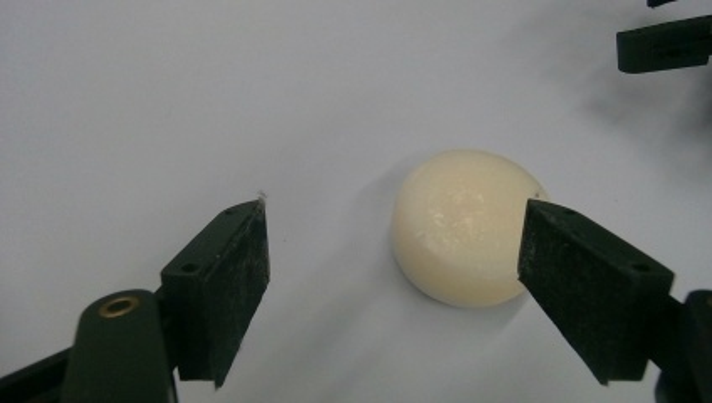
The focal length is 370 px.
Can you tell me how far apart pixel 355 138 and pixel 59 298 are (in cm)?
15.8

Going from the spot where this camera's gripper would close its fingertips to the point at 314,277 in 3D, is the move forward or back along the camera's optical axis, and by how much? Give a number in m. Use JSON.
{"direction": "forward", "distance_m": 0.050}

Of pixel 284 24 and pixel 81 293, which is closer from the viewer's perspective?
pixel 81 293

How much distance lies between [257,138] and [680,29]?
23.1cm

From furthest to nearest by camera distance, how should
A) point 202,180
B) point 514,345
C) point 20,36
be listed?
point 20,36 > point 202,180 > point 514,345

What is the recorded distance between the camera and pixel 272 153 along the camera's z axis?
0.660ft

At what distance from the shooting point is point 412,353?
0.15 meters

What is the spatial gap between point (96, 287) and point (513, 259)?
0.572 feet

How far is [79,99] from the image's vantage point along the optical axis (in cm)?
21.8

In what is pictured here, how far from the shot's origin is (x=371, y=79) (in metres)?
0.24

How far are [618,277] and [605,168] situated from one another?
16.9cm

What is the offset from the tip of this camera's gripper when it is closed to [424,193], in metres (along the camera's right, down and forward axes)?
(0.018, -0.011, 0.034)

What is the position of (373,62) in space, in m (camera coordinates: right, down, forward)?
(0.012, -0.094, 0.245)

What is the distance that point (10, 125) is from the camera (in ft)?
0.68

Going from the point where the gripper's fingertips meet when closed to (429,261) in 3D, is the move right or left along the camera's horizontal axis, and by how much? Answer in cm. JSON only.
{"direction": "right", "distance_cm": 1.8}

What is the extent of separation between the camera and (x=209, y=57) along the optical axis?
243 mm

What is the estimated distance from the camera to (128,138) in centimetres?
20.3

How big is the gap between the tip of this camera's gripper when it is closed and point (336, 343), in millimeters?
64

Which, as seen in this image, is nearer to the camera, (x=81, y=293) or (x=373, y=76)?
(x=81, y=293)

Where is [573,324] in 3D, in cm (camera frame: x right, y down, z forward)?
(4.7, 2.7, 7.8)

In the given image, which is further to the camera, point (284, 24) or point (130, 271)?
point (284, 24)

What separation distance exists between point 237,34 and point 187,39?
0.114 ft

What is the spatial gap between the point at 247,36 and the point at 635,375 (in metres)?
0.27

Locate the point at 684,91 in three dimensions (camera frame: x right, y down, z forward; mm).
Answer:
(219, -74, 242)

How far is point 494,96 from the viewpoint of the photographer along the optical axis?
0.23 meters

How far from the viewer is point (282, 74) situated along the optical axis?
0.24 metres

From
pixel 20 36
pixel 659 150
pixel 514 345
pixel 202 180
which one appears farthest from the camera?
pixel 20 36
